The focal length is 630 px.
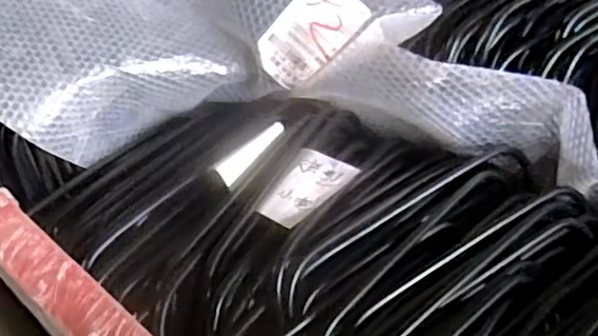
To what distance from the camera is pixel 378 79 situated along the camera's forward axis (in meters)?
0.65

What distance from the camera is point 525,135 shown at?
71.4cm

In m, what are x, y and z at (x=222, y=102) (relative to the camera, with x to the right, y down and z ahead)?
(-0.097, -0.082, 0.785)

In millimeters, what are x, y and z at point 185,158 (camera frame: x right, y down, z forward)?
(-128, -11, 695)

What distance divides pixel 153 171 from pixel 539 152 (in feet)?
1.41

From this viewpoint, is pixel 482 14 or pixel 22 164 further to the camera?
pixel 482 14

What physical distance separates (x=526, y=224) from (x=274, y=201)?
0.25 meters

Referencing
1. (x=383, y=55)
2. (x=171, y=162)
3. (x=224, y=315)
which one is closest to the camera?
(x=224, y=315)

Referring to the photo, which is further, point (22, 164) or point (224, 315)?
point (22, 164)

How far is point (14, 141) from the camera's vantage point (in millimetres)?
643

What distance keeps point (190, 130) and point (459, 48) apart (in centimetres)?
32.8

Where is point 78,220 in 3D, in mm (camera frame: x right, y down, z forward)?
(-229, 54, 629)

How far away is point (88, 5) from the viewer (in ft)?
2.28

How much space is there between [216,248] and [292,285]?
0.252 ft

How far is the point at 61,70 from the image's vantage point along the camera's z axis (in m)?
0.64

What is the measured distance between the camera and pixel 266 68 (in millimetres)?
730

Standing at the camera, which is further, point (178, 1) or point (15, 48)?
point (178, 1)

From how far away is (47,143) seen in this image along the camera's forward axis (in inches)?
25.53

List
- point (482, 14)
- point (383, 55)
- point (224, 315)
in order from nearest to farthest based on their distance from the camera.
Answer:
point (224, 315), point (383, 55), point (482, 14)

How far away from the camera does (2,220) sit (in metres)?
0.46

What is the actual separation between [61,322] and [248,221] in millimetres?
226

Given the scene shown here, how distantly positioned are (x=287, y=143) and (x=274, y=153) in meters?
0.02

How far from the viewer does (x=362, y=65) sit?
25.29 inches
